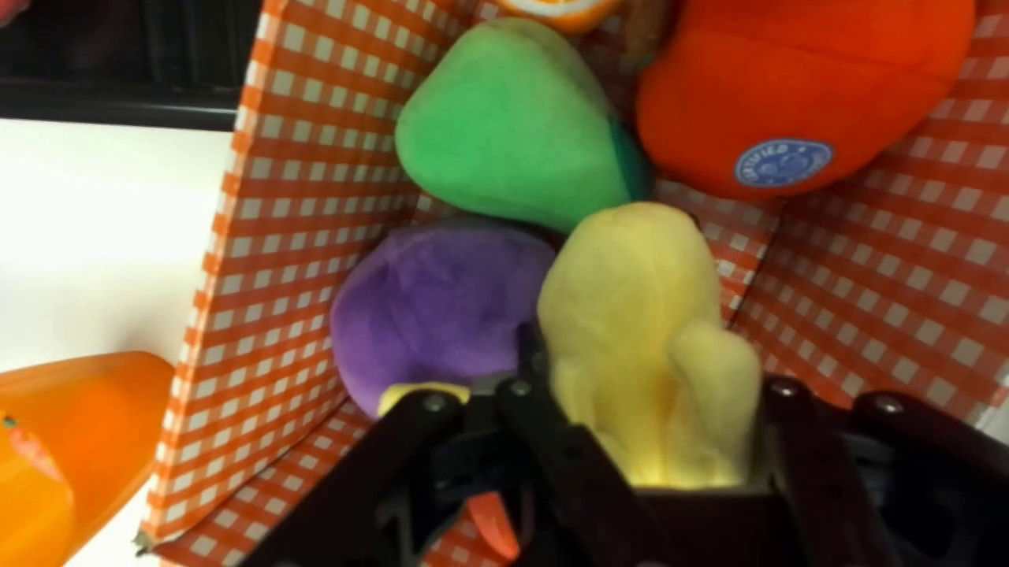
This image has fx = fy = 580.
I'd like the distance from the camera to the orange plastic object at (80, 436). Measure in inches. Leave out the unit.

8.1

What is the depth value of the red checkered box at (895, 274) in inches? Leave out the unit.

6.0

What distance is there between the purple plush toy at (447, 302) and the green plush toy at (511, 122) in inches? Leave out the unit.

2.1

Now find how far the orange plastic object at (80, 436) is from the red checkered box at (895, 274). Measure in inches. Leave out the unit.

10.5

